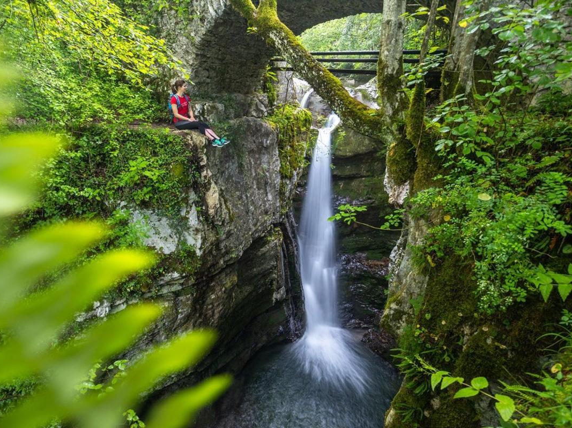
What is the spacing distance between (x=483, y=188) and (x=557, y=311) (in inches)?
45.8

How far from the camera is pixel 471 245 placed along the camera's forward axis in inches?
108

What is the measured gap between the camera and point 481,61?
3.71 meters

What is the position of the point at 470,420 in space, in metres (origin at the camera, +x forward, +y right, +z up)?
(2.43, 1.59, -1.78)

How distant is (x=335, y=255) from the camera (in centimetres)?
1030

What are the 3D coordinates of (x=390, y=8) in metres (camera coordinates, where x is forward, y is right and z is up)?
(3.47, 1.29, 2.54)

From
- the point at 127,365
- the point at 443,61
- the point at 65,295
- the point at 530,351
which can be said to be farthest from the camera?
the point at 443,61

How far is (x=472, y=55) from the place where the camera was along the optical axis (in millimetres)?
3391

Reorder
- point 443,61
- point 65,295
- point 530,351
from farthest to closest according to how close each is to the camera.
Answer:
point 443,61 > point 530,351 > point 65,295

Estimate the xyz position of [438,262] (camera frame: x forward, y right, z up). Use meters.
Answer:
(3.28, 1.77, -0.57)

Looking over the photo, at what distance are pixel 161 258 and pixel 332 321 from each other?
6.48 m

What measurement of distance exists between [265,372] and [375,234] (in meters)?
5.91

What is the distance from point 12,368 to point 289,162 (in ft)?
25.1

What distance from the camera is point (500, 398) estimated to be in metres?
1.42

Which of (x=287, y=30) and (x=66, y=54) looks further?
(x=66, y=54)

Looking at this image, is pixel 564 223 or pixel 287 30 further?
pixel 287 30

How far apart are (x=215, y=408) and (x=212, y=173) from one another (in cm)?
457

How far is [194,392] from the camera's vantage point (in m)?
0.52

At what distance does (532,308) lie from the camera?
90.3 inches

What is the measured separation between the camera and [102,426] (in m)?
0.43

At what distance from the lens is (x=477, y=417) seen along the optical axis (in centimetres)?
240

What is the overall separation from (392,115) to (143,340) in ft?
15.8

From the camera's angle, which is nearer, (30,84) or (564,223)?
(564,223)
